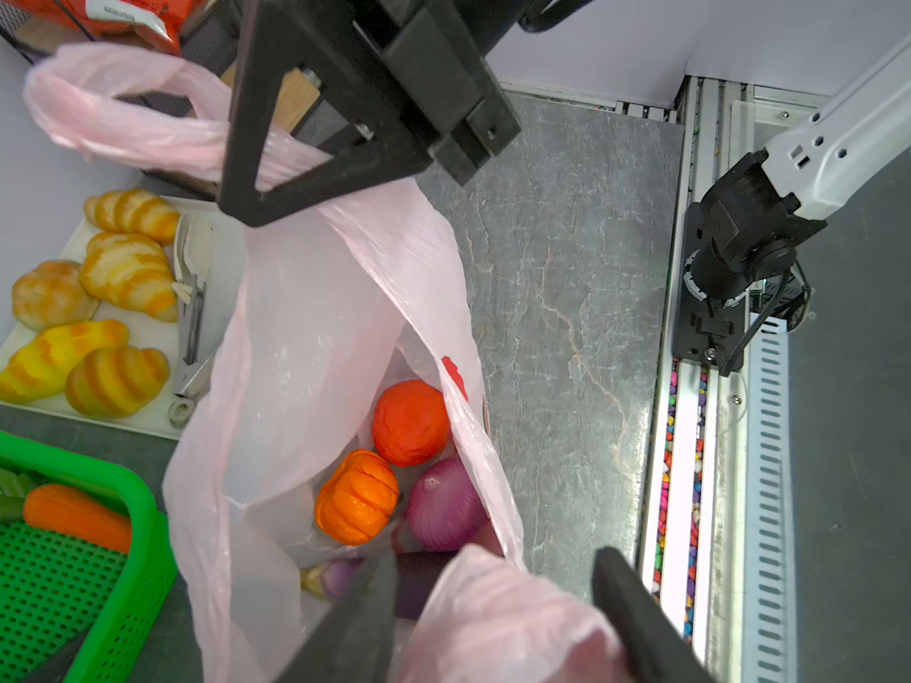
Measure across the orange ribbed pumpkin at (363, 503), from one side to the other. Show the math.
Real span ≈ 6.2 cm
Edges: (331, 477), (387, 523)
Span in the image = √((387 - 331)² + (523 - 477)²) = 72 px
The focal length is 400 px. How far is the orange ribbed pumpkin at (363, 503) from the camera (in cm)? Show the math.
Distance = focal length × real span / span in the image = 400 × 6.2 / 72 = 34.4 cm
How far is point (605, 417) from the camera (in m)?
0.411
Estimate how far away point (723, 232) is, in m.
0.352
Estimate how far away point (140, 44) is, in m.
0.376
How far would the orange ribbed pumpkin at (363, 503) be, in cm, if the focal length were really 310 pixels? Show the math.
Distance = focal length × real span / span in the image = 310 × 6.2 / 72 = 26.7 cm
